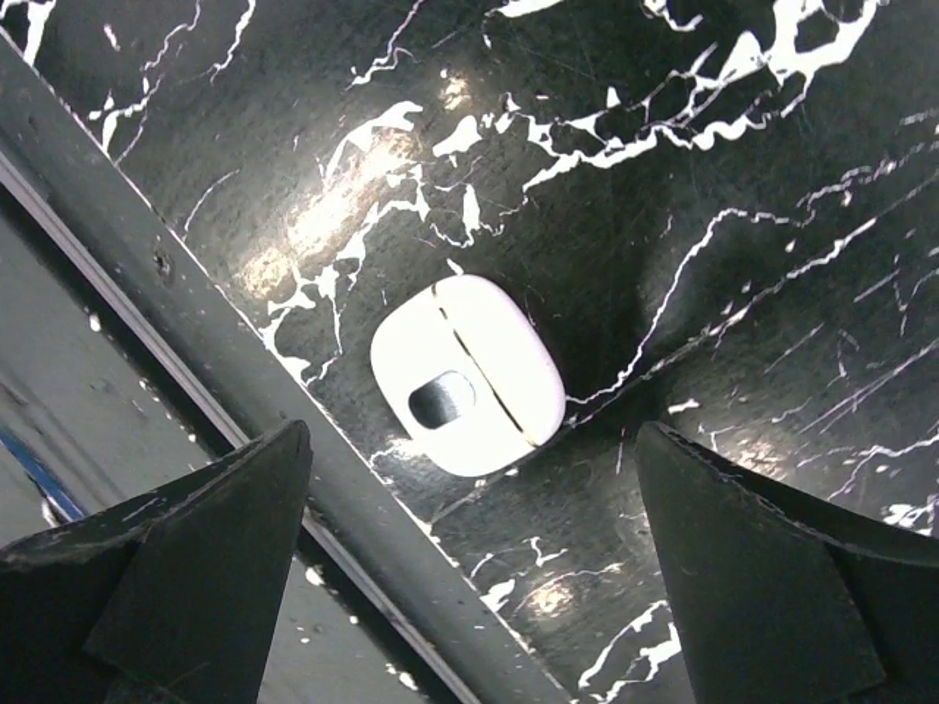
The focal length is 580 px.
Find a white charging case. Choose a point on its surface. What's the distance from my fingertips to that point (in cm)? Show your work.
Where the fingertips would meet: at (468, 433), depth ~ 14.9 cm
White charging case: at (467, 377), depth ~ 15.5 cm
Forward = object depth - fingertip depth = 15.5 - 14.9 = 0.6 cm
Right of the fingertips ~ 0.0 cm
Down from the fingertips ~ -1.4 cm
Straight-line distance = sqrt(forward**2 + right**2 + down**2) = sqrt(0.6**2 + 0.0**2 + (-1.4)**2) = 1.5 cm
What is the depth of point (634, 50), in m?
0.148
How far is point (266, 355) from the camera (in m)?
0.190
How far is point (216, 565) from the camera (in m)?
0.097
